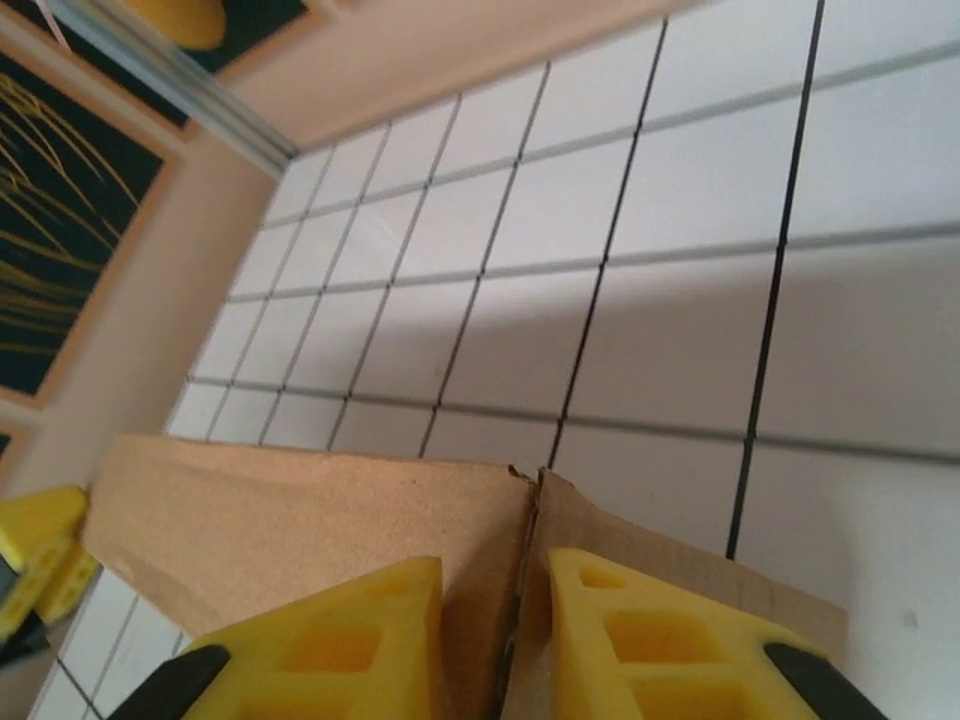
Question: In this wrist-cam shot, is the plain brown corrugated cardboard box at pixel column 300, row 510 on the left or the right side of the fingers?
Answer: left

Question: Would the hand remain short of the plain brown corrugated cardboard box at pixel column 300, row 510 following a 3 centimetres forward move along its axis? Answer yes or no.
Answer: yes

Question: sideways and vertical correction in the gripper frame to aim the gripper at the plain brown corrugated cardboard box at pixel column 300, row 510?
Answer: 4.7 centimetres to the left / 2.5 centimetres down

